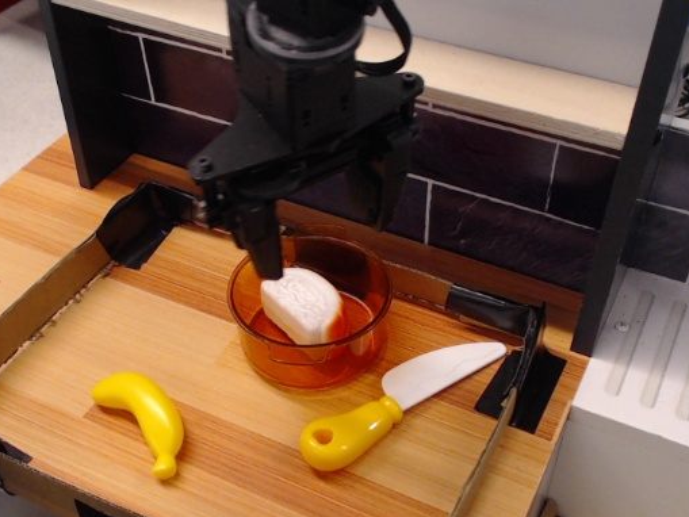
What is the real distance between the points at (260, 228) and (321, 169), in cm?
3.6
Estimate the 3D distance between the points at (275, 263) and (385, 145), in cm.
6.6
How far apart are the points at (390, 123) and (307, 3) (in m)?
0.083
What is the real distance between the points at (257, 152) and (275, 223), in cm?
3.1
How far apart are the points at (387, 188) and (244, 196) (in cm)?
6.9
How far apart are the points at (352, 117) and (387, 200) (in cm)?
5.5
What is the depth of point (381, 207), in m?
0.360
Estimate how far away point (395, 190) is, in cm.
35.6
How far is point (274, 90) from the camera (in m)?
0.298
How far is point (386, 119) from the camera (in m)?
0.337
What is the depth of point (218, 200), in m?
0.316
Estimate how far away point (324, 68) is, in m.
0.287
